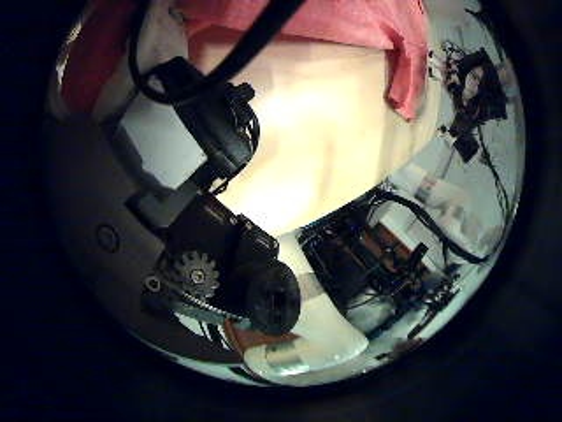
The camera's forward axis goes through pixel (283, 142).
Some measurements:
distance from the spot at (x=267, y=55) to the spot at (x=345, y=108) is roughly 107 mm
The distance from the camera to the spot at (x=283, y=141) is 137 mm.
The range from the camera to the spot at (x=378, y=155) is 222 mm.
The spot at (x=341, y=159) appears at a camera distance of 182 mm.
